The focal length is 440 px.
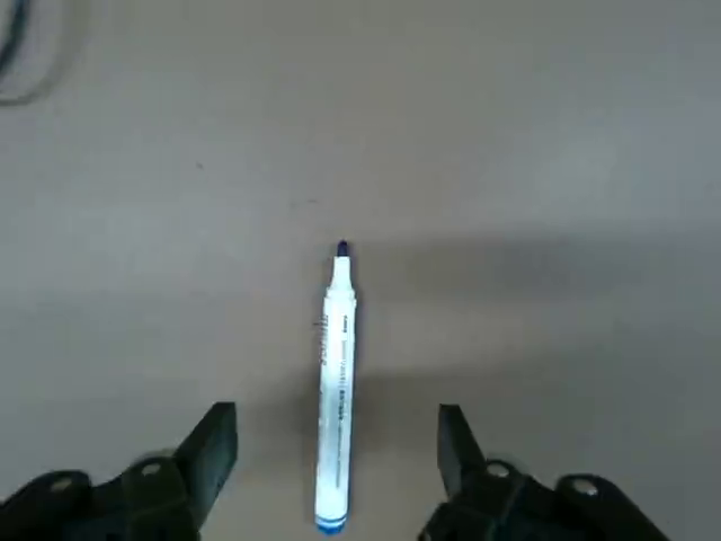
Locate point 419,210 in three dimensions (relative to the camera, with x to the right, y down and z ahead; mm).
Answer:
(27, -31, 204)

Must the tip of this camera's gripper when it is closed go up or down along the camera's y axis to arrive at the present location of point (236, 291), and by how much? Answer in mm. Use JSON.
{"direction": "up", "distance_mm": 44}

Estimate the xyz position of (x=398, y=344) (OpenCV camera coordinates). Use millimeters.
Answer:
(17, 32, 207)

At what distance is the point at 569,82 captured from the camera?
20.0 cm

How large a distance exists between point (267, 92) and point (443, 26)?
86 mm

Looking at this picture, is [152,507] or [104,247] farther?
[104,247]

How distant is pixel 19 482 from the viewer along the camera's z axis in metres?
0.212

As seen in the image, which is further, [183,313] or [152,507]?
[183,313]

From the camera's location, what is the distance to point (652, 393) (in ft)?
0.684

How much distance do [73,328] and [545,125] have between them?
24.3 cm

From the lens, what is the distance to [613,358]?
208mm

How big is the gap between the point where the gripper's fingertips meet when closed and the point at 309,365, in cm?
5.6

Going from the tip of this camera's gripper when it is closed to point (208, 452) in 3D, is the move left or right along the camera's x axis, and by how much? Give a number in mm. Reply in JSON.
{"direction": "left", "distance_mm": 34}

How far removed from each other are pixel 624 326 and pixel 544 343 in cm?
3.9

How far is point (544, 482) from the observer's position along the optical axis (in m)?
0.211

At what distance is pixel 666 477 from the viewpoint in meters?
0.211

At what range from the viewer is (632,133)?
20.1cm

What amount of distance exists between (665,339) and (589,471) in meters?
0.073

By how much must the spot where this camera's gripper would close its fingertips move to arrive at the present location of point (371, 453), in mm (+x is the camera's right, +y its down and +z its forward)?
(12, 35, 55)

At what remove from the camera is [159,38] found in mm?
200

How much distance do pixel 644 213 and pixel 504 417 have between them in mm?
117

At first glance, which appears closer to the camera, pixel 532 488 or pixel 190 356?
pixel 532 488

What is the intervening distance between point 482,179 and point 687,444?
6.40 inches

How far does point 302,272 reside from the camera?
206mm

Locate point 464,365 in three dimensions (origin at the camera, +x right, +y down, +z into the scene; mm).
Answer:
(49, 42, 208)
